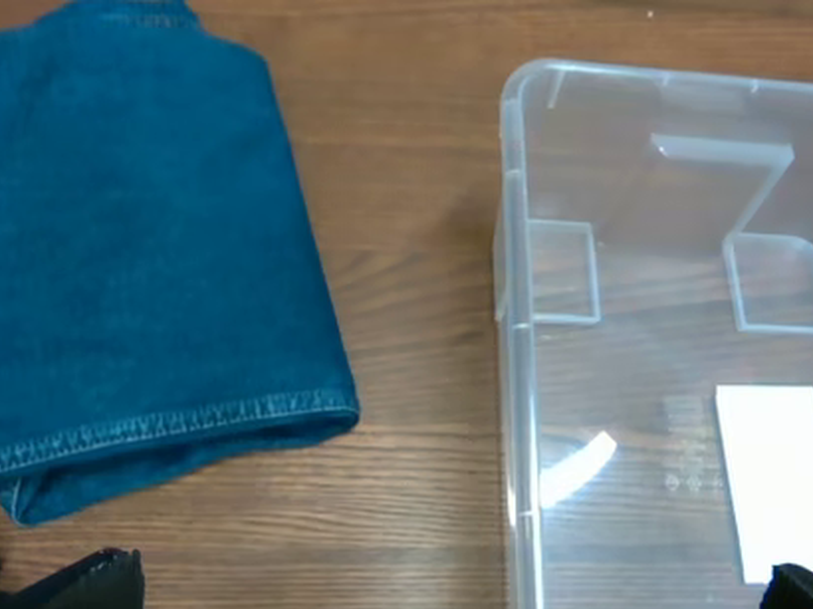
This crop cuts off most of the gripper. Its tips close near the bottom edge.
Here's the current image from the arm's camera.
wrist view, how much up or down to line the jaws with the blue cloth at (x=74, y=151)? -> up: 17 millimeters
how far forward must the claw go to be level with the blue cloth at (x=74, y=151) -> around 316 millimeters
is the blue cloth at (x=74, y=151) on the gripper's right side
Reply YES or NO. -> NO
